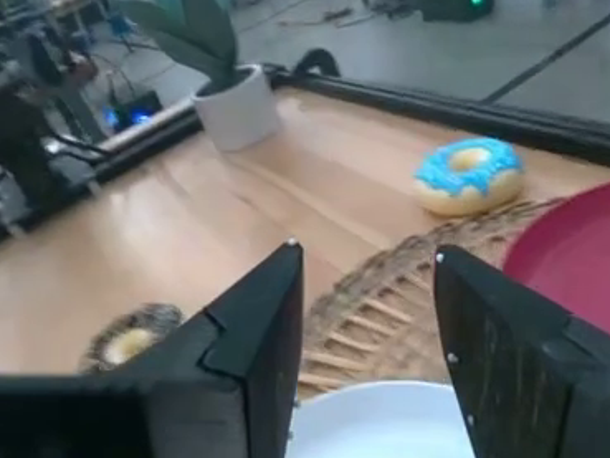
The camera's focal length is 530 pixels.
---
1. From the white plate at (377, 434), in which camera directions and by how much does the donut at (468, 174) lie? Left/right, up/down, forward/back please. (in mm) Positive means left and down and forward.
-82, -125, 147
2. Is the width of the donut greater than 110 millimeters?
no
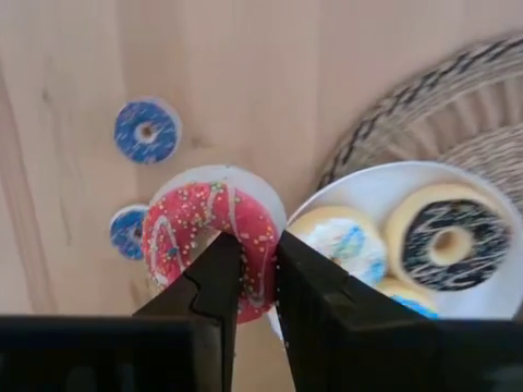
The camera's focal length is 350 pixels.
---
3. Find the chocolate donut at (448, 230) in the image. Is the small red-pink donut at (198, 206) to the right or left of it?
left
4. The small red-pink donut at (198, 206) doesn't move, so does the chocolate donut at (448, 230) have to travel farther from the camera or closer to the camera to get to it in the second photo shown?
closer
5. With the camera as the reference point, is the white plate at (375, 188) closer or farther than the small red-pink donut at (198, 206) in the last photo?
farther
